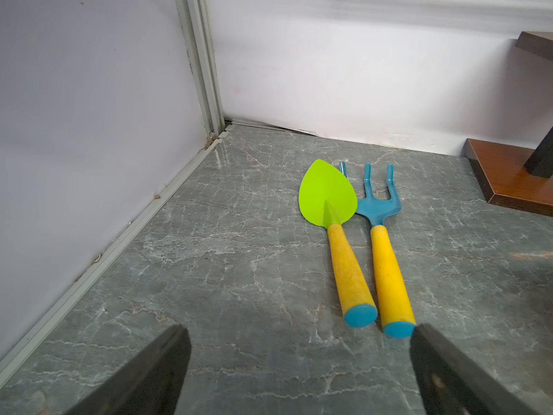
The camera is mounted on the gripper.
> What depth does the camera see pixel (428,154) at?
37.0 cm
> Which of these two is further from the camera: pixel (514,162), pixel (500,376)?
pixel (514,162)
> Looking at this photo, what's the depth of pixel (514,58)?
29.9 cm
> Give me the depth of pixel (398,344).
18.0 cm
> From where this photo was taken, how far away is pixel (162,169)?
38.6 cm
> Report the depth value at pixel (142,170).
35.0 cm
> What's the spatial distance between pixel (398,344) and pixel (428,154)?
31.0 cm
